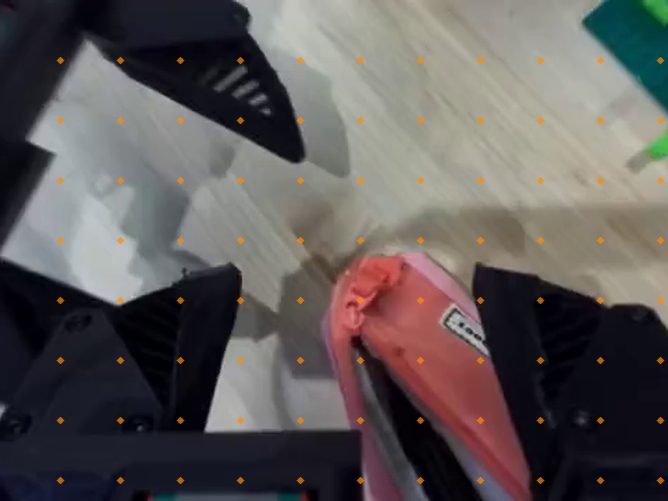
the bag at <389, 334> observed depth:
20.9 cm
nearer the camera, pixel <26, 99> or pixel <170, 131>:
Pixel <26, 99>
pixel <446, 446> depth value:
19.9 cm
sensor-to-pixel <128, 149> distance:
34.1 cm
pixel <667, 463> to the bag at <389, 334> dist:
12.1 cm
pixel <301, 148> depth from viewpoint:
23.3 cm
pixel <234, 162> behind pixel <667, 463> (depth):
22.8 cm
